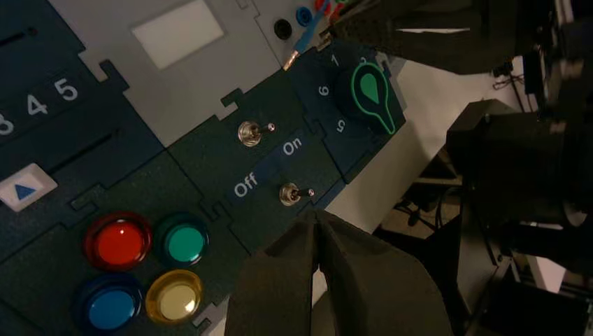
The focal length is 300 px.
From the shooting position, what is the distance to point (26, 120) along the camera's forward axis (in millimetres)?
140

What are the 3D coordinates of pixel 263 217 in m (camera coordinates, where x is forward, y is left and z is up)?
(0.214, 0.023, -0.033)

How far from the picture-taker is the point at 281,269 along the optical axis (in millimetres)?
81

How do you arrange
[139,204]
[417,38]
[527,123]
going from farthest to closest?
[527,123]
[139,204]
[417,38]

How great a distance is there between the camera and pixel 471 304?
354 millimetres

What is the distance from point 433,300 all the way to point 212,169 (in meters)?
0.152

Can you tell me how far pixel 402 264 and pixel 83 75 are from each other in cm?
17.0

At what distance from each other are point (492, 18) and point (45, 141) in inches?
8.16

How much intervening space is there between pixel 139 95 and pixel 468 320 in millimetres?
406

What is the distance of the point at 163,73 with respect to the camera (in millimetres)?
173

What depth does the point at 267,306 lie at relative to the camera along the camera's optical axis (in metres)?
0.069

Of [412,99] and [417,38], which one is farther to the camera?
[412,99]

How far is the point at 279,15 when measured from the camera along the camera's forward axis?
0.703ft

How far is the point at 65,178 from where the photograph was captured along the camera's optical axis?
0.489ft

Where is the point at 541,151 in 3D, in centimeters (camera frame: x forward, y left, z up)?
(29.8, -24.5, 1.9)

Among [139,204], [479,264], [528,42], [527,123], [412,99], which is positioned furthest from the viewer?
[412,99]

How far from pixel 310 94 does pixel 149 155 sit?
0.402ft

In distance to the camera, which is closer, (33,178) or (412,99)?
(33,178)

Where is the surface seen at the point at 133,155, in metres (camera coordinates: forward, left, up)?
(0.166, 0.089, 0.008)

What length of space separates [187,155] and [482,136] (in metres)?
0.321

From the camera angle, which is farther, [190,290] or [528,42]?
[190,290]

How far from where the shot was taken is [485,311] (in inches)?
15.19

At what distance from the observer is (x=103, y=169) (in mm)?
158
